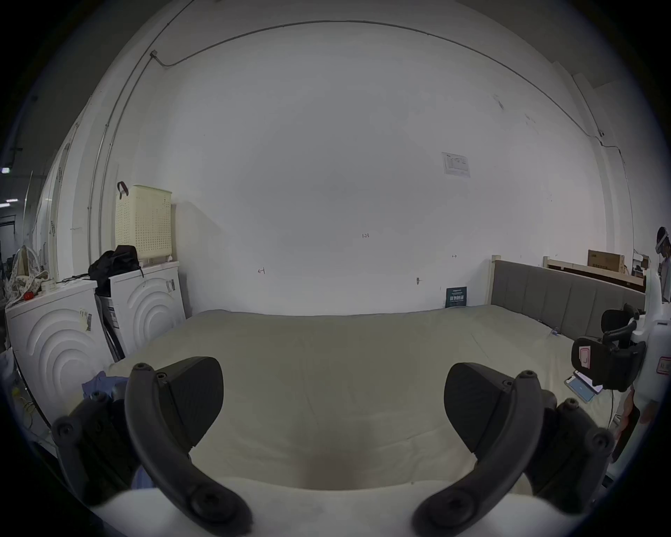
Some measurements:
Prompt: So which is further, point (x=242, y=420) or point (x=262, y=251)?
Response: I think point (x=262, y=251).

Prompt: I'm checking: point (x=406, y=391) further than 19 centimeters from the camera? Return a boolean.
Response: True

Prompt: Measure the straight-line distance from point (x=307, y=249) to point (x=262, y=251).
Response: Just about 28.0 centimeters.

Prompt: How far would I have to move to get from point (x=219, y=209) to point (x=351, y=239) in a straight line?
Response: ~87.9 centimeters

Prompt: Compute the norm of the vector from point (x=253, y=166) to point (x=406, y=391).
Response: About 137.3 centimeters.

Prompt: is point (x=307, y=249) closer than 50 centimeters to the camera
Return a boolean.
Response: False

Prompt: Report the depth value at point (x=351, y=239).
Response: Close to 114.9 centimeters.

